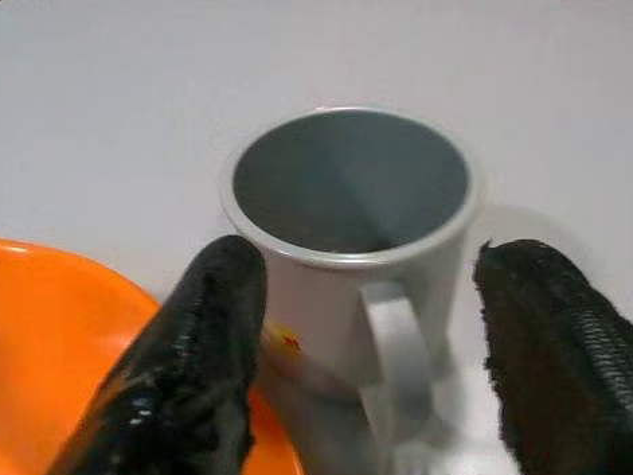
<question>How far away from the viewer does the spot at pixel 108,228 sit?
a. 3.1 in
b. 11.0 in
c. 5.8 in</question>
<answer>b.</answer>
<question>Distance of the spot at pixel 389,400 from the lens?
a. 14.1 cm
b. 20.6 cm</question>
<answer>a.</answer>
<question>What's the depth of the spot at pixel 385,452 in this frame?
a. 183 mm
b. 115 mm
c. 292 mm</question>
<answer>a.</answer>
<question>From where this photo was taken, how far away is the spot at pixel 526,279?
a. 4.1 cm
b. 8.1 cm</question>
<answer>b.</answer>
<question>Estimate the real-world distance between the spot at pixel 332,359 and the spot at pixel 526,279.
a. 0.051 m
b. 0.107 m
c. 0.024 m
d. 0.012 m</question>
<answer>b.</answer>
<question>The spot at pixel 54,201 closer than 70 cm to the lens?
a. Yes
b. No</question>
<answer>a.</answer>
